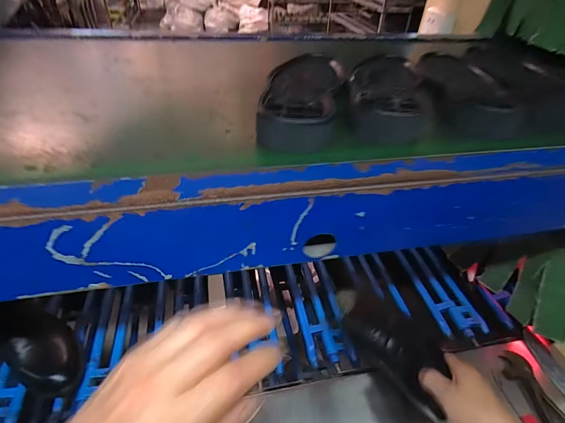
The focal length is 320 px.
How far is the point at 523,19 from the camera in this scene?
0.586 metres

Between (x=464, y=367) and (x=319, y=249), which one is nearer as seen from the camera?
(x=319, y=249)

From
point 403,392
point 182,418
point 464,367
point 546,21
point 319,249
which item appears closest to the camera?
point 182,418

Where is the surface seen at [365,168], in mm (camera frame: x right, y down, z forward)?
(66, -34, 254)

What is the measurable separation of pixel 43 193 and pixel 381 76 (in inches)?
16.67

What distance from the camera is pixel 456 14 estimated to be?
765mm

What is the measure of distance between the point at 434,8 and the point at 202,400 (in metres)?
0.982

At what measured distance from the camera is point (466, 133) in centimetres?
31.4

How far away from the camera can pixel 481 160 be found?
27.0 cm

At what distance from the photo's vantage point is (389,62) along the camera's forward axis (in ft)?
1.607

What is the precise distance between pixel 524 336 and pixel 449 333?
13.3 centimetres

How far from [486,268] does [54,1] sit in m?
2.893

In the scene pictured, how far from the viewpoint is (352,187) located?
0.234 metres

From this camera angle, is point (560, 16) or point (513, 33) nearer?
point (560, 16)

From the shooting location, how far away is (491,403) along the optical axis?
36.8 cm

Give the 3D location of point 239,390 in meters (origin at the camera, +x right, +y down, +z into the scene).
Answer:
(-0.025, 0.105, 0.187)

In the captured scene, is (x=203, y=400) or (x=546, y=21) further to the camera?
(x=546, y=21)

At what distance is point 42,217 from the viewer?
195mm

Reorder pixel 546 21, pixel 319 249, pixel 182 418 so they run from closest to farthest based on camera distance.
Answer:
pixel 182 418, pixel 319 249, pixel 546 21

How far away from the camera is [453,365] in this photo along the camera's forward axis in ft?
1.417

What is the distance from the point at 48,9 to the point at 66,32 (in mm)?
2175

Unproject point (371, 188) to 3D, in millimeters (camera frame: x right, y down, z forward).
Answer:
(65, -17, 233)

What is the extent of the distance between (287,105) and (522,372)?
23.78 inches
